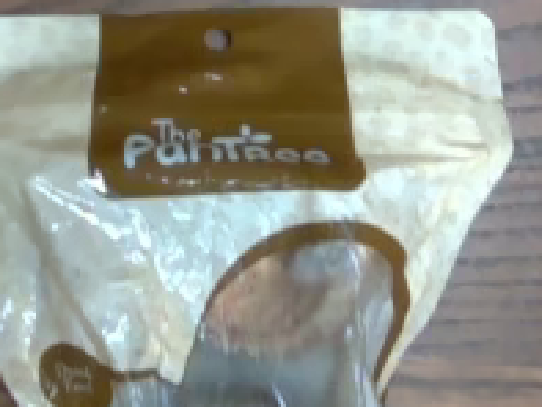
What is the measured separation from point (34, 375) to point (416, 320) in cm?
10.7

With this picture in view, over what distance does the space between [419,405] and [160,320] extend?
86 millimetres

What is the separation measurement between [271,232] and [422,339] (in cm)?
6.7

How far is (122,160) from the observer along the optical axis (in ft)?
0.739

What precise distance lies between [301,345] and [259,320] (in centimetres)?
1.3

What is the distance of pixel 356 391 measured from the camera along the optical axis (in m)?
0.238

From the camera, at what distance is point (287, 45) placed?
254 millimetres

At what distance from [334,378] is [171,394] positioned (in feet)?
0.140

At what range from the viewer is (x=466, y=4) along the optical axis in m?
0.268

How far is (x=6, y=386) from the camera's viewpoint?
0.251 metres

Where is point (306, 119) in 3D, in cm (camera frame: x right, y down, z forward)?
(0.9, -2.2, 24.0)

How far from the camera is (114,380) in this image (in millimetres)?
228

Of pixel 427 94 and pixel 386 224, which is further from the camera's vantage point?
pixel 427 94

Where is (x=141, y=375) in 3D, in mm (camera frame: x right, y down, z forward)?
(-33, 44, 226)

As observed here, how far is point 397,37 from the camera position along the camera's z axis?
261 millimetres

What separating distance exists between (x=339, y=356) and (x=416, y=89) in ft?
0.250

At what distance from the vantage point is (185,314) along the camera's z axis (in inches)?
8.98

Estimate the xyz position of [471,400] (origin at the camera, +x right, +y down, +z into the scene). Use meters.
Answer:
(0.057, 0.057, 0.267)

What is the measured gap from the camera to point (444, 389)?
266 mm
